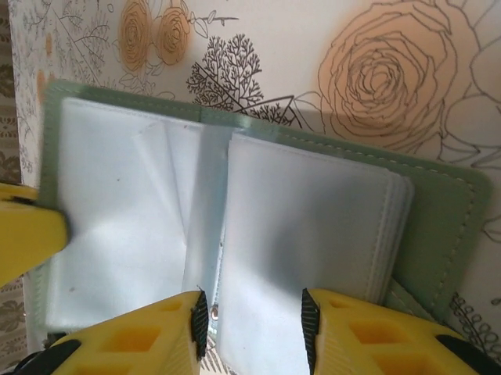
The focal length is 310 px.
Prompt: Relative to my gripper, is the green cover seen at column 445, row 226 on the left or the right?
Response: I'm going with right.

